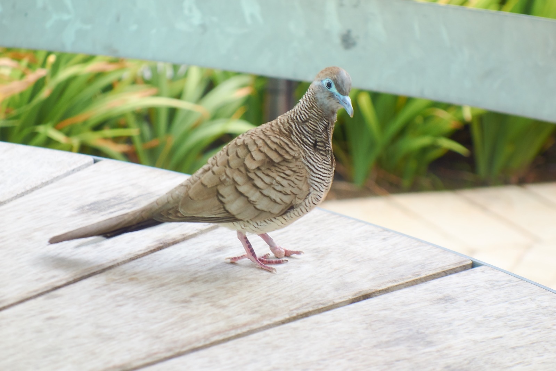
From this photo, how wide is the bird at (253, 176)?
0.08 meters

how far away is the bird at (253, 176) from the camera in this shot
0.58 meters

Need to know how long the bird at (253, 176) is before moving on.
0.20 meters

